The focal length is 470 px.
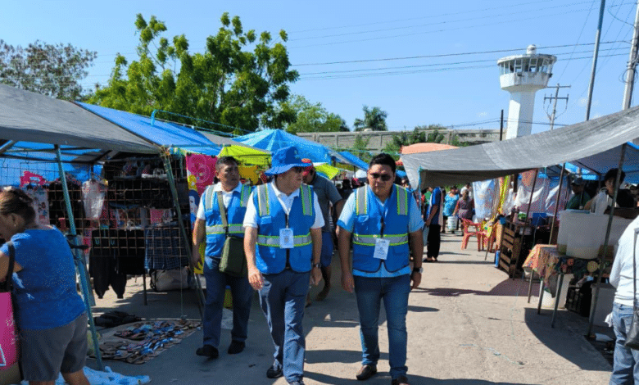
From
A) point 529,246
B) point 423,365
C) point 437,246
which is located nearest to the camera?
point 423,365

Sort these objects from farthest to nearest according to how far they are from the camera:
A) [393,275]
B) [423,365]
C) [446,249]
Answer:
[446,249] > [423,365] > [393,275]

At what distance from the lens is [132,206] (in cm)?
612

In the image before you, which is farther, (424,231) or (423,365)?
(424,231)

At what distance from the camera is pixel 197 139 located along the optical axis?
7508 mm

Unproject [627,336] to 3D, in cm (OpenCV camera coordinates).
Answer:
(207, 97, 317)

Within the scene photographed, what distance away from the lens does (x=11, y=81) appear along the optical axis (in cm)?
2617

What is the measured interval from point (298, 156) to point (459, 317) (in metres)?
3.66

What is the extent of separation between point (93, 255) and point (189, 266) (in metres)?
1.42

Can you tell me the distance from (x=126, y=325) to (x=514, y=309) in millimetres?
5212

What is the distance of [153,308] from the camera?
646 cm

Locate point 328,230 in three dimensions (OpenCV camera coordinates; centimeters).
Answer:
(13, 54, 663)

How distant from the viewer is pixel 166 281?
23.8ft

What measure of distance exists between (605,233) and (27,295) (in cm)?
569

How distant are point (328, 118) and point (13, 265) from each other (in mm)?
67450

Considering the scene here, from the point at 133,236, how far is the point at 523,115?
51753 millimetres

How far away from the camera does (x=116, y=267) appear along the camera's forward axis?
647 centimetres

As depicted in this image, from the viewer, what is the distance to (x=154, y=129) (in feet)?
22.4

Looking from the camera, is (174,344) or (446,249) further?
(446,249)

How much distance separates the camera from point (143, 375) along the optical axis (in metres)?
4.27

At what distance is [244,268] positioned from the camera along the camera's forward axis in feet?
14.7

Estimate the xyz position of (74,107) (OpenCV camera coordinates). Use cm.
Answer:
(-293, -101, 564)

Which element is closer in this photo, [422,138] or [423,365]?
[423,365]
